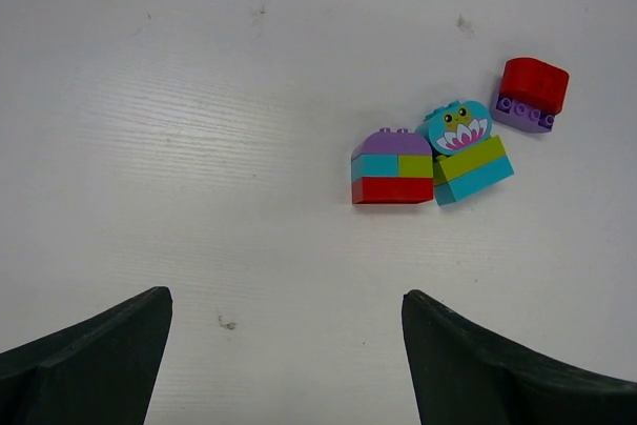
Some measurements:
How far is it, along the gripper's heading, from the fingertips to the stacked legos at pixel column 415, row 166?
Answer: Along the tool axis, the stacked legos at pixel column 415, row 166 sits beyond the tool tip by 19.1 cm.
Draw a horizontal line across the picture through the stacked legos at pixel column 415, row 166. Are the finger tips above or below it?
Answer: The finger tips appear below the stacked legos at pixel column 415, row 166 in the picture.
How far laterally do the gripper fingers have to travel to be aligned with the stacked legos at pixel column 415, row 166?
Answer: Lining my fingers up with the stacked legos at pixel column 415, row 166 takes a sideways move of 10.2 cm to the right.
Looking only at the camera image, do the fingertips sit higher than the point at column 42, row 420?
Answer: Yes.
